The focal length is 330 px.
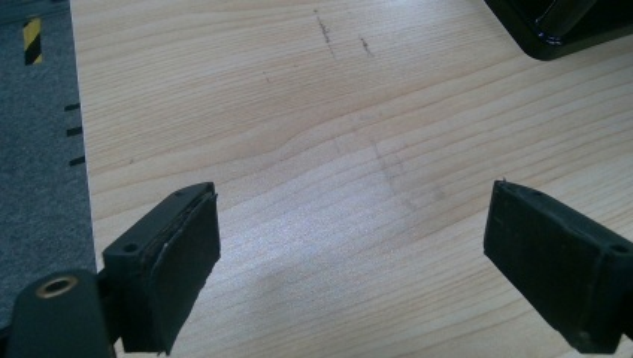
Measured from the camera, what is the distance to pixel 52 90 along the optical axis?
88.7cm

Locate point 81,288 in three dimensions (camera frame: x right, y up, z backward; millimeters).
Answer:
(-42, -20, -58)

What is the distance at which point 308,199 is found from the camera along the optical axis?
16.1 cm

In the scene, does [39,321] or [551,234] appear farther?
[551,234]

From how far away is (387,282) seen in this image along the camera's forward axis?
0.15 m

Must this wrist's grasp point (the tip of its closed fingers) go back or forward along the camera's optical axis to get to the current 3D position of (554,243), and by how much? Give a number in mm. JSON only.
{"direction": "back", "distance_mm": 39}

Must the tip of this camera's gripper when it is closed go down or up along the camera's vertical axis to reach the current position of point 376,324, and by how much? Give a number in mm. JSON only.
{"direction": "down", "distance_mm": 55}

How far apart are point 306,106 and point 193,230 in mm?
119

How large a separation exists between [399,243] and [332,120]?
0.244 ft

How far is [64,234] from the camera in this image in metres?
0.74

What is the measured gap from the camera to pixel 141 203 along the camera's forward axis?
6.35 inches

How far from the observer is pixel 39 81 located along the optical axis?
35.36 inches

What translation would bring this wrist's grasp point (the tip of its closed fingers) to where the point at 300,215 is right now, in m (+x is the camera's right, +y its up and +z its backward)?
(-0.017, -0.010, -0.045)

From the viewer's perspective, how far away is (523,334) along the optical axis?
5.40 inches

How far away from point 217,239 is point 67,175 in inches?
36.09

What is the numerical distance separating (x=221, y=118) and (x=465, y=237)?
0.14m

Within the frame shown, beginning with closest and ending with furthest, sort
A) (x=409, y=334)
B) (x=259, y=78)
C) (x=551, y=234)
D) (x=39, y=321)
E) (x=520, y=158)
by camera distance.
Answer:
(x=39, y=321)
(x=551, y=234)
(x=409, y=334)
(x=520, y=158)
(x=259, y=78)

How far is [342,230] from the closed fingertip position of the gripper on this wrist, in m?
0.04

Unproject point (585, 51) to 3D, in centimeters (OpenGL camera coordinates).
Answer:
(16.3, 7.7, -19.4)

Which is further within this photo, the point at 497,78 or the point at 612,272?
the point at 497,78

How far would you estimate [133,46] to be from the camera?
0.653ft

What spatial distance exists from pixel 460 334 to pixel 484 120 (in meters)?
0.11

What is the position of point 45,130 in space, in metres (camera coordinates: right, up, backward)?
(-0.711, 0.128, -0.842)

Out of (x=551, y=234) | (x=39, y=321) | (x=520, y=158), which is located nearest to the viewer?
(x=39, y=321)

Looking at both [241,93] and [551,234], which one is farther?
[241,93]

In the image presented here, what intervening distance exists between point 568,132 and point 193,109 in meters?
0.21

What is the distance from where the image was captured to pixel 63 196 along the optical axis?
77.8 cm
